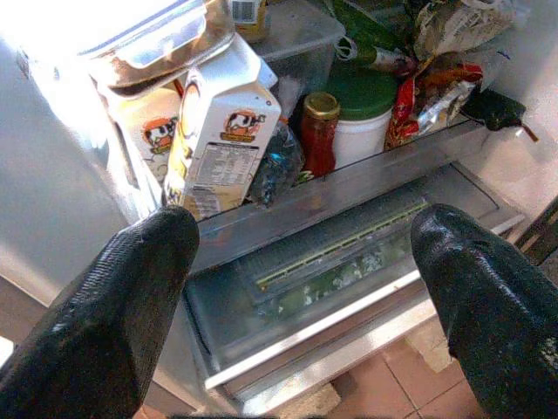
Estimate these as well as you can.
[request] With pixel columns counted from the left edge, is the green-lidded white tub at (367, 113)'s column minus the centre column positive or negative?
[reply] positive
[request] Where would the green-lidded white tub at (367, 113) land, top or bottom, once the image is given a quarter-turn counterclockwise?
[reply] top
